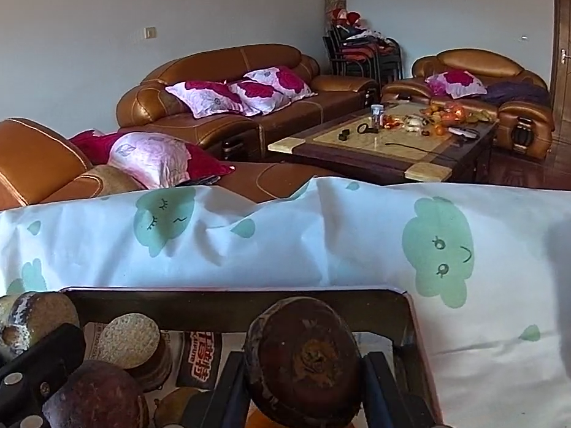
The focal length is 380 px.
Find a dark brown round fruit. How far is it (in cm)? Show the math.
Position in the image: (300, 347)
Opposite edges: (245, 368), (359, 362)
Size in pixels = √((359 - 245)² + (368 - 362)²) = 114 px
Actual size ≈ 3.3 cm
Depth = focal length × actual size / size in pixels = 380 × 3.3 / 114 = 11.0 cm
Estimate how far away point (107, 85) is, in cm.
210.6
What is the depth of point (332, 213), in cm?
21.9
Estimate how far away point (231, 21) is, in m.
2.768
